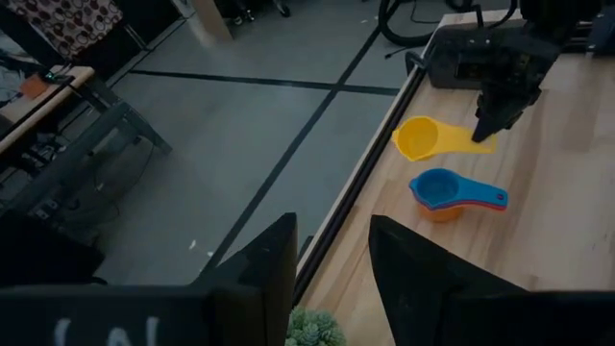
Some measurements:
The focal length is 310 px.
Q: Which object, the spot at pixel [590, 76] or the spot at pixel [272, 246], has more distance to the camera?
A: the spot at pixel [590, 76]
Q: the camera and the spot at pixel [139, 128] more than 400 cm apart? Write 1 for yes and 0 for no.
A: 0
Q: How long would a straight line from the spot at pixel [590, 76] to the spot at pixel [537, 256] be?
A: 41.0 cm
